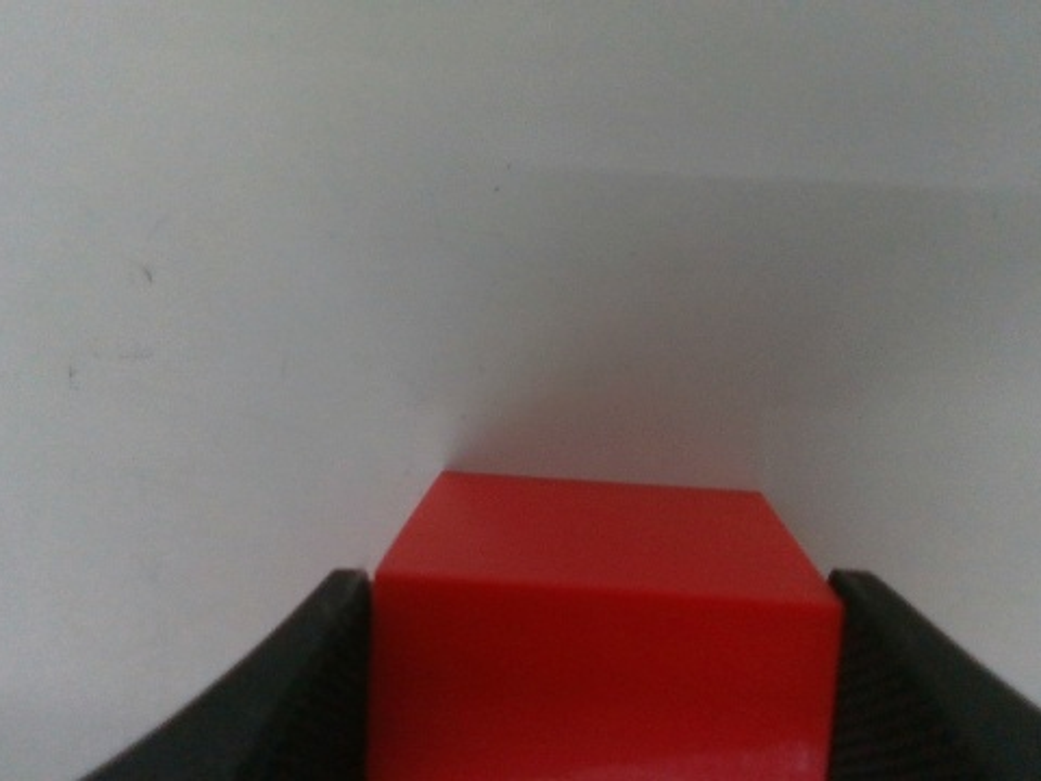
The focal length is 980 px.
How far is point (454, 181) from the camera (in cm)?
14.4
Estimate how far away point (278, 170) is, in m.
0.145
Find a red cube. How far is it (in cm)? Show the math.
Pixel: (608, 617)
Opposite edges: (374, 626), (840, 626)
Span in the image = 840 − 374 = 466 px
Actual span ≈ 5.1 cm
Depth = focal length × actual span ÷ span in the image = 980 × 5.1 ÷ 466 = 10.7 cm
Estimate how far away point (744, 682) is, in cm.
10.4
